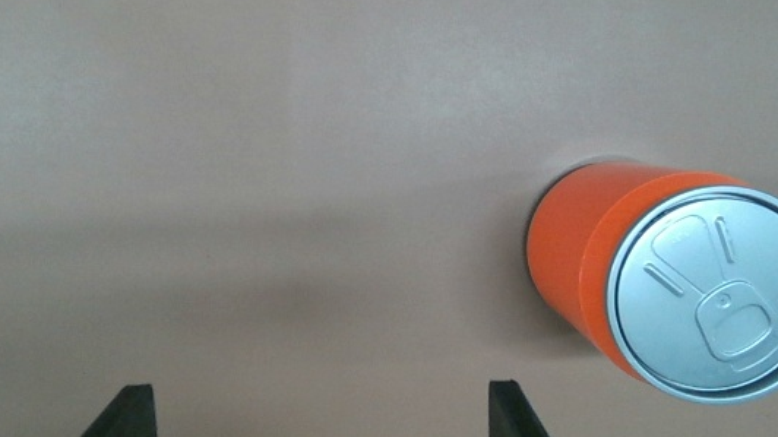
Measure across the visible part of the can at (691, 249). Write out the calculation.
Physical size ≈ 16.6 cm
Edge pixels: (631, 375), (727, 176)
Size in pixels = √((727 − 631)² + (375 − 176)²) = 221 px
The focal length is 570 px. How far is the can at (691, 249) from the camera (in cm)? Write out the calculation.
Distance from the camera = focal length × physical size / size in pixels = 570 × 16.6 / 221 = 42.8 cm
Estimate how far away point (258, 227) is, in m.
0.631
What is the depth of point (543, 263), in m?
0.561
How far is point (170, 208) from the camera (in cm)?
63.3
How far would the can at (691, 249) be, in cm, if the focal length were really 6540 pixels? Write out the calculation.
Distance from the camera = focal length × physical size / size in pixels = 6540 × 16.6 / 221 = 491.2 cm
